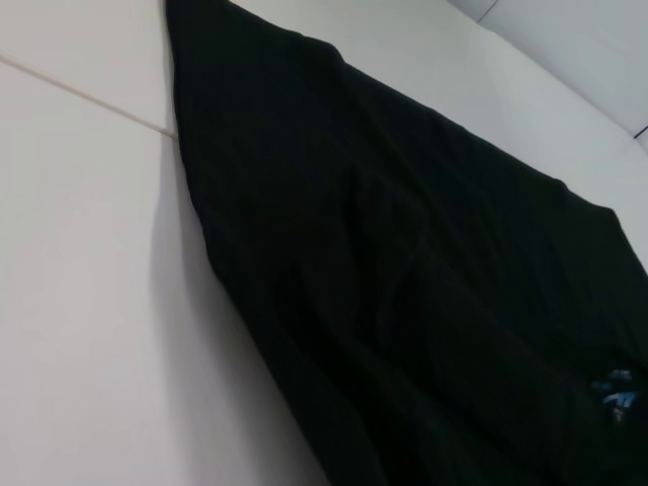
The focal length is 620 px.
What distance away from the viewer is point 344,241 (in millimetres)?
321

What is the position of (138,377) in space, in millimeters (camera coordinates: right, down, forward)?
(-59, 43, 204)

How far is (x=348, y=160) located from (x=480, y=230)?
11.7cm

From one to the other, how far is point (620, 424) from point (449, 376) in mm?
157

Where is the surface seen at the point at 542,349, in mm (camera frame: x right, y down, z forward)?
(139, 64, 383)

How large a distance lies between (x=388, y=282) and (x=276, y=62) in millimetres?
172

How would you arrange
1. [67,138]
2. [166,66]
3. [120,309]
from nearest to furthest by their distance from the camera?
[120,309] < [67,138] < [166,66]

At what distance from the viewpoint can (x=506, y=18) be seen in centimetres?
90.7

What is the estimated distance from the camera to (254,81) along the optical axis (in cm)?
36.8

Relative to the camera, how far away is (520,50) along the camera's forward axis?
942 mm

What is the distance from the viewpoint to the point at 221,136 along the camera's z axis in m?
0.31

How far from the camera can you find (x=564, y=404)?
34.4 centimetres

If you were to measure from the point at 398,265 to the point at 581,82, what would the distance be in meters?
0.81

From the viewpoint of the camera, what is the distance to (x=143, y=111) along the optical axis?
0.29 m

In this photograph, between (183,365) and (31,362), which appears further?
(183,365)

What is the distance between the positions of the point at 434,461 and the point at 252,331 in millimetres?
95

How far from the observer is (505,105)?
693 mm

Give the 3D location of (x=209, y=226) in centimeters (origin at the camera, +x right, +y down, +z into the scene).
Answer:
(-4.6, -0.9, 26.6)

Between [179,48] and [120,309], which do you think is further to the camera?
[179,48]

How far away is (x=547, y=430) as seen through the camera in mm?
322

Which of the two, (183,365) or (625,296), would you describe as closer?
(183,365)

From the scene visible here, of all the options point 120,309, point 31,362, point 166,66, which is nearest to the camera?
point 31,362

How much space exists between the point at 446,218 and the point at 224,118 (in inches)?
6.60
